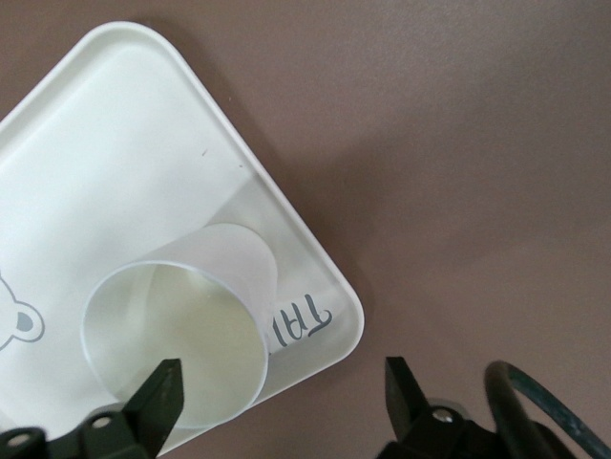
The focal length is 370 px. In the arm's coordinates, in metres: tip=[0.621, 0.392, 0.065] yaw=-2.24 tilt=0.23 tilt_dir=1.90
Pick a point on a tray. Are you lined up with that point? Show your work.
Tray: pixel (121, 157)
Where the gripper would land: (301, 298)
Gap right in the image: about -0.101 m
Gap up in the image: about 0.084 m
Image right, in the arm's axes = (cos(yaw), sin(yaw)) = (cos(-2.24), sin(-2.24)) = (-0.620, -0.784)
Image up, in the arm's axes = (-sin(yaw), cos(yaw)) = (0.784, -0.620)
Move = gap right * image right + gap up * image up = -0.101 * (-0.620, -0.784) + 0.084 * (0.784, -0.620) = (0.128, 0.027) m
New position = tip + move = (0.621, 0.392) + (0.128, 0.027) = (0.749, 0.419) m
Length of the move = sqrt(0.128^2 + 0.027^2) = 0.131 m
Lined up (within 0.02 m)? 0.131 >= 0.02, so no
